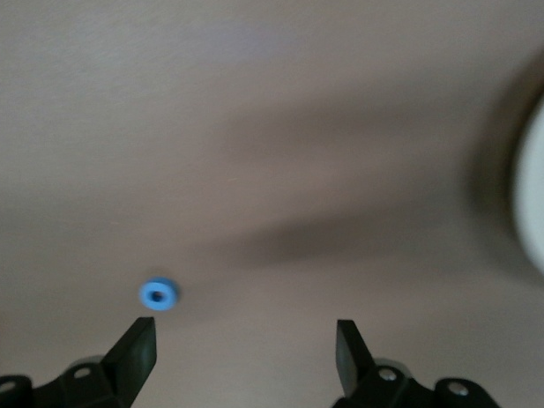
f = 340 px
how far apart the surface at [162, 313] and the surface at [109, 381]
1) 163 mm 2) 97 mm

1

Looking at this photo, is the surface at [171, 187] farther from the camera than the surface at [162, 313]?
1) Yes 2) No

2

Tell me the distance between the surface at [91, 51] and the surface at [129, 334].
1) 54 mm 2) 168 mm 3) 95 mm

2

